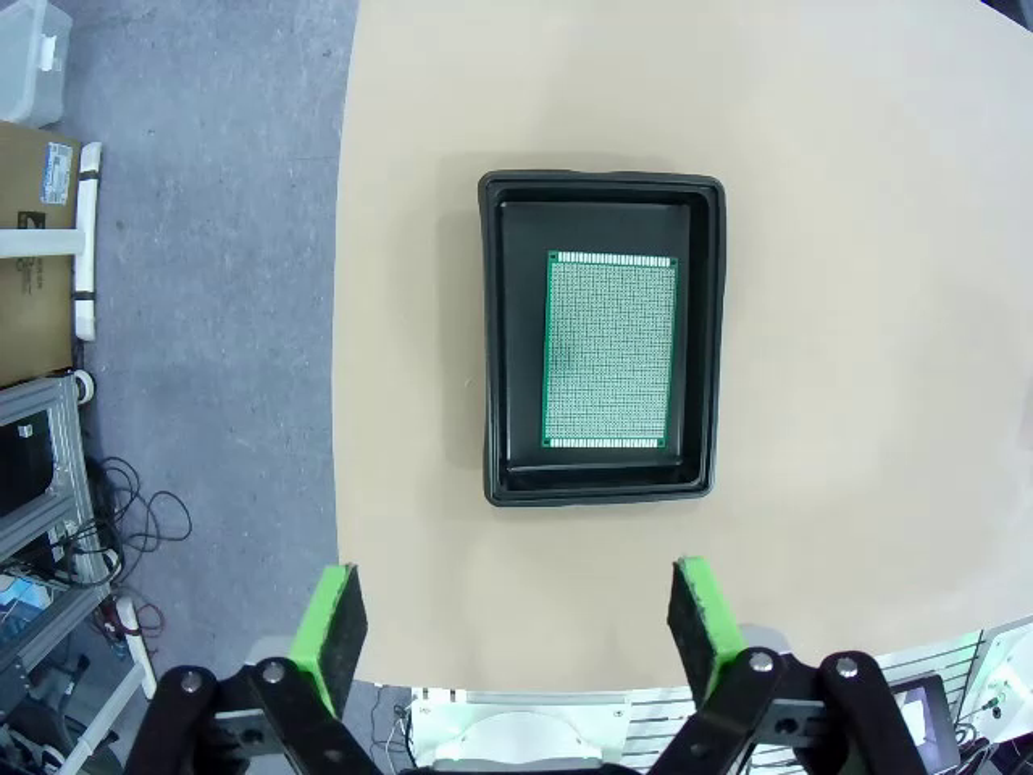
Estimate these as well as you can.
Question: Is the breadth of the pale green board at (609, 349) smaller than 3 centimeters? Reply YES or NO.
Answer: NO.

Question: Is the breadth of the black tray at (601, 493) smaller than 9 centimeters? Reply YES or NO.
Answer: NO.

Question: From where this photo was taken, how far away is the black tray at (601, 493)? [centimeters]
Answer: Roughly 33.9 centimeters.

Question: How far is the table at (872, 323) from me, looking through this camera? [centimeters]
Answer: That's 35.2 centimeters.

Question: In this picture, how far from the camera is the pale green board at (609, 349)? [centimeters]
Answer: The pale green board at (609, 349) sits about 34.9 centimeters away.

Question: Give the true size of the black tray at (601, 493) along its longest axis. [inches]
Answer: It comes to about 7.4 inches.

